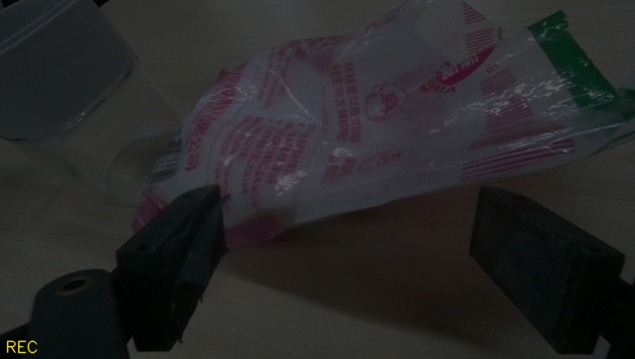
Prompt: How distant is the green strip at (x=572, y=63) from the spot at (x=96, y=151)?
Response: Around 21.8 centimeters.

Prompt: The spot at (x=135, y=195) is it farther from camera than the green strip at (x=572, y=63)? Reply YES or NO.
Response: YES.

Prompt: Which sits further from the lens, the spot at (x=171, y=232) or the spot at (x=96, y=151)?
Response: The spot at (x=96, y=151).

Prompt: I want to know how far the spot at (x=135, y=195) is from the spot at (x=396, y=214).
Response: Around 15.6 centimeters.

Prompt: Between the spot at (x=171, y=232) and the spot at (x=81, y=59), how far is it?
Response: Around 13.3 centimeters.

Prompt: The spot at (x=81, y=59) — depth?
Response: Around 15.2 centimeters.

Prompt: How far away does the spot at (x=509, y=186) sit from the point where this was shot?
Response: Around 15.0 centimeters.

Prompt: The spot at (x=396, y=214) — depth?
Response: Around 15.6 centimeters.

